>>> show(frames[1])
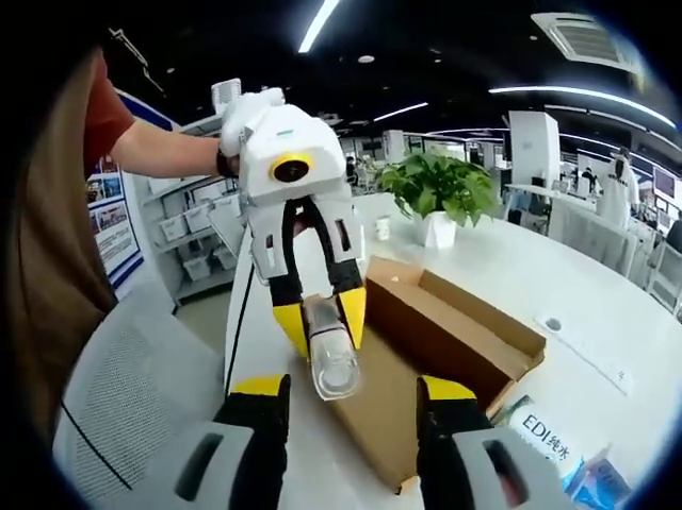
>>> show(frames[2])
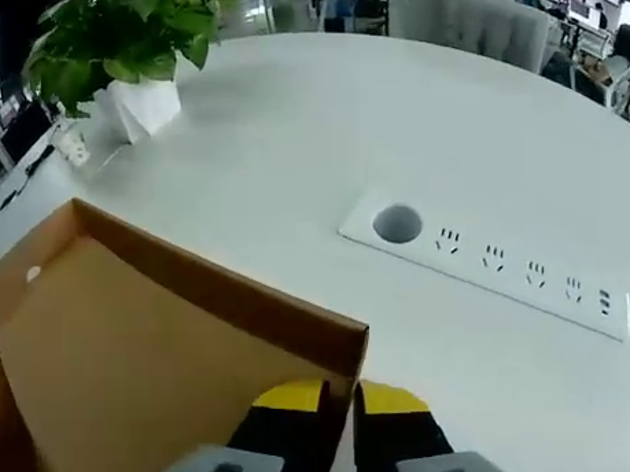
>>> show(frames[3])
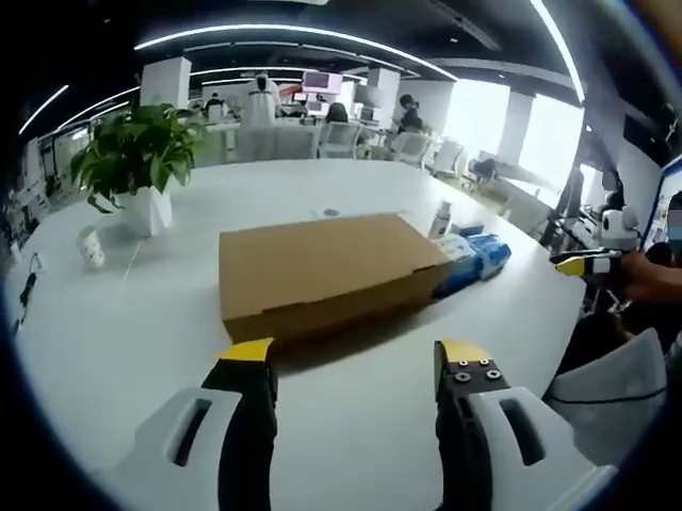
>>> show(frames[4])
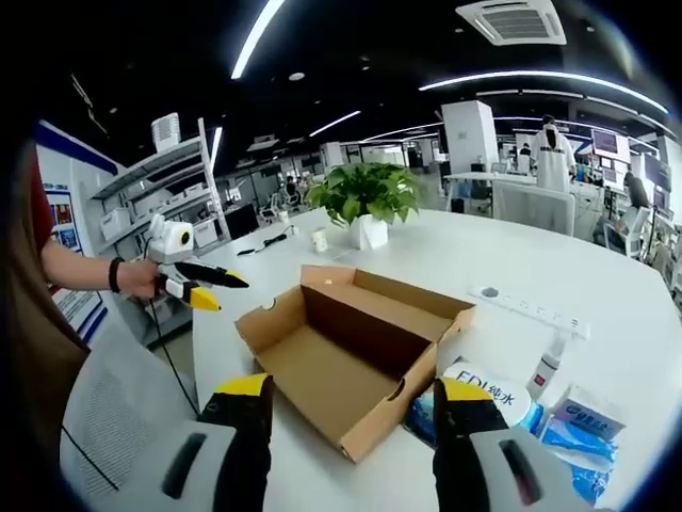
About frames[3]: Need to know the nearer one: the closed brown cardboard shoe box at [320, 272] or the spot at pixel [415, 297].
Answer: the closed brown cardboard shoe box at [320, 272]
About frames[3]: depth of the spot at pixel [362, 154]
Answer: 380.2 cm
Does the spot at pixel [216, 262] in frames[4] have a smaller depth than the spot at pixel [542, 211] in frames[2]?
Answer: no
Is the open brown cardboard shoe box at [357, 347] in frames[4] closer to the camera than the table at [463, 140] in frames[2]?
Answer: no
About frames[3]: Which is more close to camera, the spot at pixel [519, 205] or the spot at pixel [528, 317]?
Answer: the spot at pixel [528, 317]
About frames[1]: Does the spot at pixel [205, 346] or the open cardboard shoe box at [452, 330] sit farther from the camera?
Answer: the spot at pixel [205, 346]
